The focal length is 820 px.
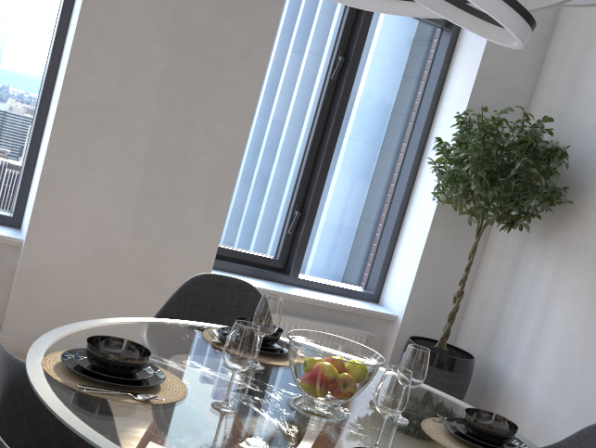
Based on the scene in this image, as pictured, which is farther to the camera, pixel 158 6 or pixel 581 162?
pixel 581 162

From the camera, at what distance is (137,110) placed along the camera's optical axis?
434 centimetres

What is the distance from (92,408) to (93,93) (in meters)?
2.74

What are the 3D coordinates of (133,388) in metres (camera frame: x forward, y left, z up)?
(1.94, 0.39, -0.39)

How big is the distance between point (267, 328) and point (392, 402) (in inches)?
23.6

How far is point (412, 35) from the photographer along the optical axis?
534 centimetres

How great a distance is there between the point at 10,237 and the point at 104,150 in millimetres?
653

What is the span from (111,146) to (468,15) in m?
2.48

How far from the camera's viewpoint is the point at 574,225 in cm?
459

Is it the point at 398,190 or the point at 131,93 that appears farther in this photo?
the point at 398,190

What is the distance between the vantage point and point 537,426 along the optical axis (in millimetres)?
4487

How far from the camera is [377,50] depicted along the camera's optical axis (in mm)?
5273

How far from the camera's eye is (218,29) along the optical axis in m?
4.42

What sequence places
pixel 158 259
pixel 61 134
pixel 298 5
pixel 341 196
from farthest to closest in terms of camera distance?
pixel 341 196, pixel 298 5, pixel 158 259, pixel 61 134

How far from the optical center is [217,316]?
3143 millimetres

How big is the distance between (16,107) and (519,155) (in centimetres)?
272

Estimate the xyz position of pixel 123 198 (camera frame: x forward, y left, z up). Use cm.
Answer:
(440, 92, 13)

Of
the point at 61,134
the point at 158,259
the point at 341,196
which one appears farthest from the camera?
the point at 341,196

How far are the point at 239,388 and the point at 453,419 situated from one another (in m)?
0.67

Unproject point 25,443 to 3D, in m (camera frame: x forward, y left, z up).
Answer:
(2.22, 0.73, -0.59)

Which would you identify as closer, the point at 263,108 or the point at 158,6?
the point at 158,6

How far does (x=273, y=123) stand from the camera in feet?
16.8

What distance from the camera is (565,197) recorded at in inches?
186
